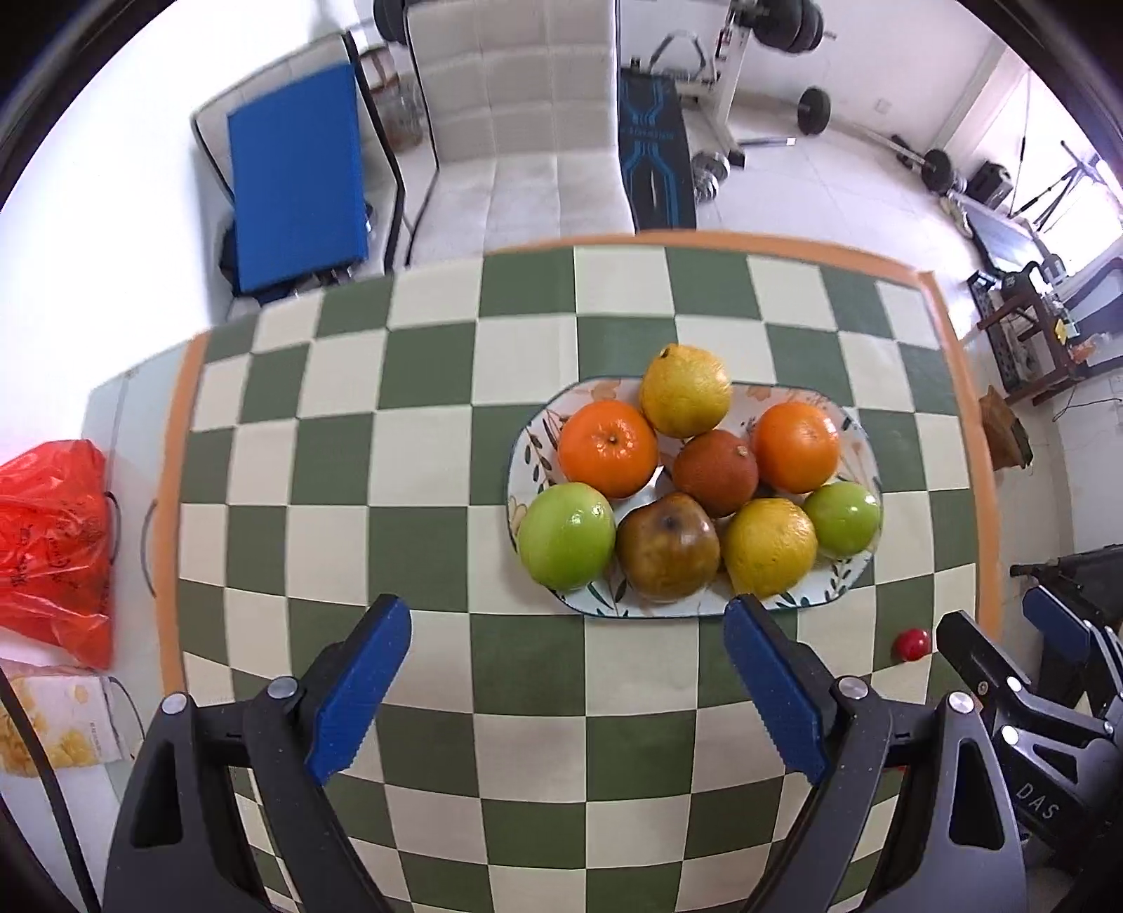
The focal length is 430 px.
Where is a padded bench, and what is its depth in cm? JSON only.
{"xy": [520, 141], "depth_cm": 71.6}
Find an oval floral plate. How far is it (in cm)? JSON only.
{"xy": [523, 457], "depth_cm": 28.0}
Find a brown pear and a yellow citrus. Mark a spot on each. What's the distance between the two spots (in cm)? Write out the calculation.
Brown pear: at (667, 546), depth ≈ 22.2 cm
Yellow citrus: at (685, 390), depth ≈ 23.2 cm
Gap in the image plane ≈ 8.6 cm
Depth gap = 23.2 − 22.2 = 1.0 cm
Distance = √(gap in the image plane² + depth gap²) = √(8.6² + 1.0²) = 8.7 cm
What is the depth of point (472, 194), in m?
0.727
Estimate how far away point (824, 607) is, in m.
0.277
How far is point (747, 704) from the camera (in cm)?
26.6
